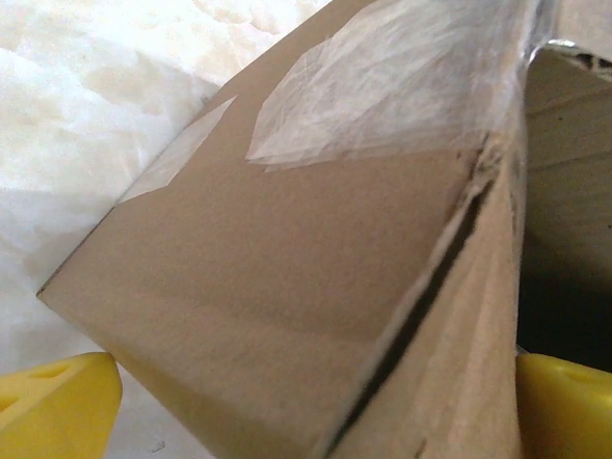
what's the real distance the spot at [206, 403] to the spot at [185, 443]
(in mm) They're about 147mm apart.
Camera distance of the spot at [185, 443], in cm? It's 18.6cm away.
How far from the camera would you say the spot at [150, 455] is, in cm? Somewhere near 17.5cm.
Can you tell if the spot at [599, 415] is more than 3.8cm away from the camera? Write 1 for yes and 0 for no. 1
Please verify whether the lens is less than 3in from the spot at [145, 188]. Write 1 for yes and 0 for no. 0
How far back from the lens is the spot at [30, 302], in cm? About 15.4cm.
